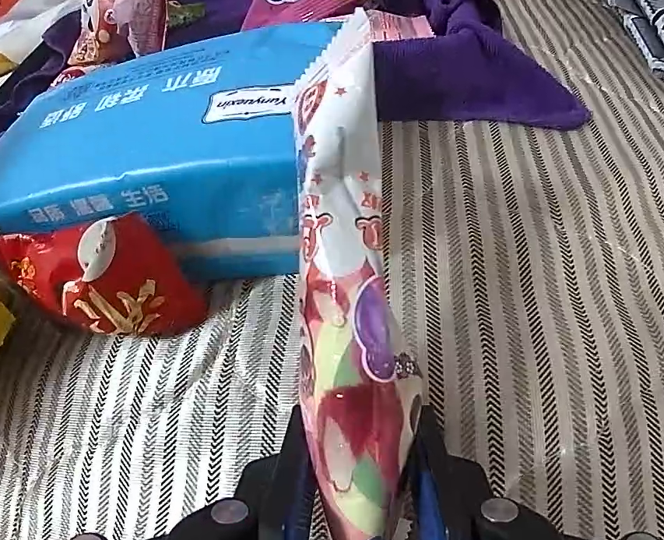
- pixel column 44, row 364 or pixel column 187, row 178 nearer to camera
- Pixel column 187, row 178
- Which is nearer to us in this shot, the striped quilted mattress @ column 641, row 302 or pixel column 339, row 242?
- Pixel column 339, row 242
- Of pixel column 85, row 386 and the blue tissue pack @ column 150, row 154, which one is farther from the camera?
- Pixel column 85, row 386
